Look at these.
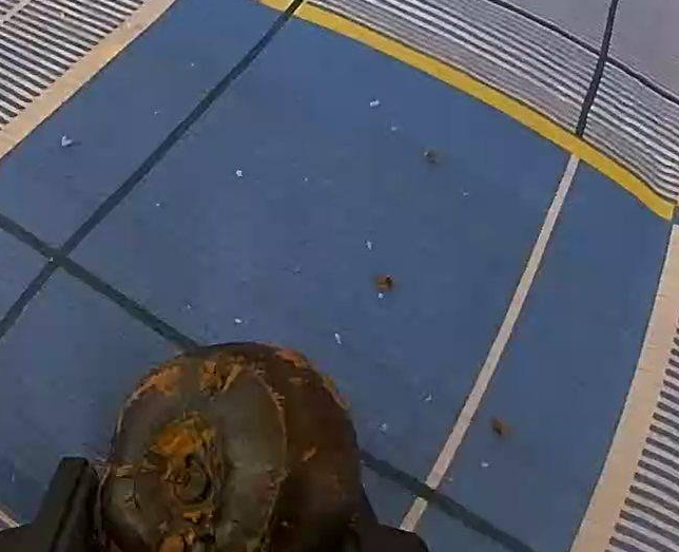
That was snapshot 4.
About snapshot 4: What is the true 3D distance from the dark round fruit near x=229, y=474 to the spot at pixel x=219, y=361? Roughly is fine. 2 cm
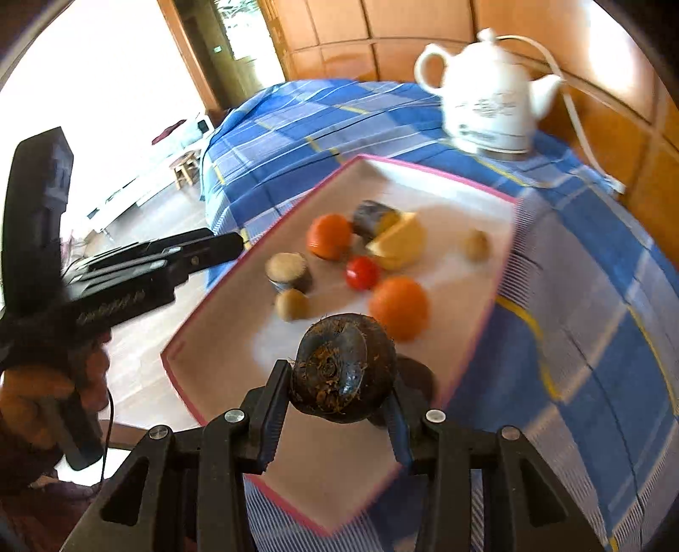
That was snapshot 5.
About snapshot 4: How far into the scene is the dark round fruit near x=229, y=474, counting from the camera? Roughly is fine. 9 cm
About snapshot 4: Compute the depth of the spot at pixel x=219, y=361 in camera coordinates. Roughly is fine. 10 cm
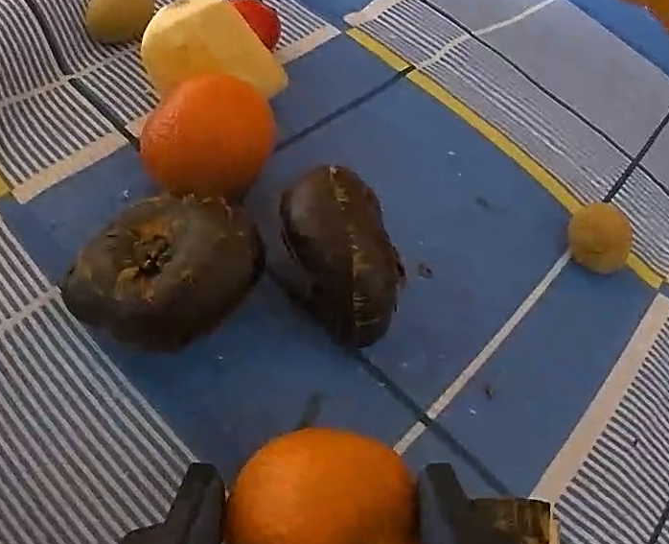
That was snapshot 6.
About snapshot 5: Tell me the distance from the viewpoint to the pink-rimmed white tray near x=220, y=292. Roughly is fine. 21 cm
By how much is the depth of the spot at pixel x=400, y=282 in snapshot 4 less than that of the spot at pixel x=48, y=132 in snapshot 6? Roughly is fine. 3 cm
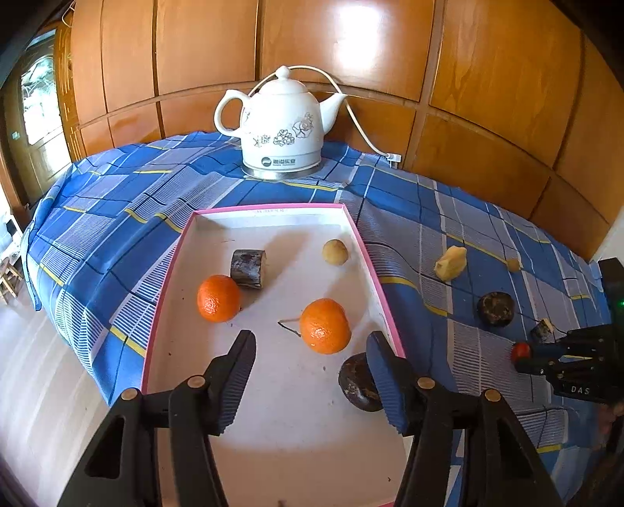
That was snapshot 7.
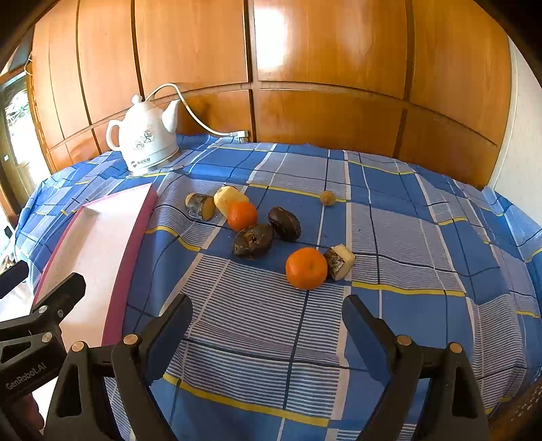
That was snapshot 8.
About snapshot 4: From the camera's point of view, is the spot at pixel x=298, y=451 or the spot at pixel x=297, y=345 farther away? the spot at pixel x=297, y=345
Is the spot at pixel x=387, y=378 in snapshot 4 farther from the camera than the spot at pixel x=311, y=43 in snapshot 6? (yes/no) no
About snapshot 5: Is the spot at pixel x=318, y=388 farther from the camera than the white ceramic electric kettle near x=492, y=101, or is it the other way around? the white ceramic electric kettle near x=492, y=101
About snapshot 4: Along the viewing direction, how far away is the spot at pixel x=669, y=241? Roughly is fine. 17 cm
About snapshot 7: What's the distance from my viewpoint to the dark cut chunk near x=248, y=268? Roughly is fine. 20 cm
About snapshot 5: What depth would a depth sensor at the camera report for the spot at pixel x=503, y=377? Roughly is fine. 13 cm
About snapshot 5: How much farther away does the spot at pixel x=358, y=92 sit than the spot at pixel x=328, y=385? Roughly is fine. 45 cm
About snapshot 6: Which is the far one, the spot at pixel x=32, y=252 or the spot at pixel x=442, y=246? the spot at pixel x=442, y=246
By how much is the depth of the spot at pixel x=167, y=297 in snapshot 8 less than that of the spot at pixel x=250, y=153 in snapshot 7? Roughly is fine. 18 cm
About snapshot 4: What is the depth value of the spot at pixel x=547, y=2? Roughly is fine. 22 cm
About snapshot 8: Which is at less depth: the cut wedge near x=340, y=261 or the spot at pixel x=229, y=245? the cut wedge near x=340, y=261
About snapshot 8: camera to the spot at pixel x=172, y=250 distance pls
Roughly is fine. 23 cm
